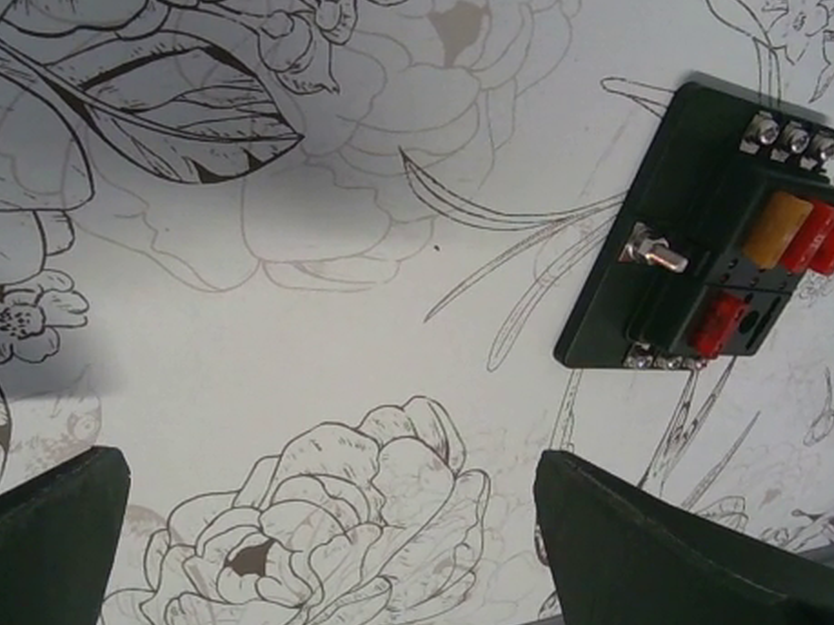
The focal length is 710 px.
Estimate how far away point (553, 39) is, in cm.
16.1
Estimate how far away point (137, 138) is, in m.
0.136
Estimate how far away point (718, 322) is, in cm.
20.4
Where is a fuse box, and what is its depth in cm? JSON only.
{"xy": [731, 211], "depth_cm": 19.4}
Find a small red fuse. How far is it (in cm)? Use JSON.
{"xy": [716, 329], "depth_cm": 20.4}
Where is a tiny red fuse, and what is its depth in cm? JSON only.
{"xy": [820, 220], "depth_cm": 19.2}
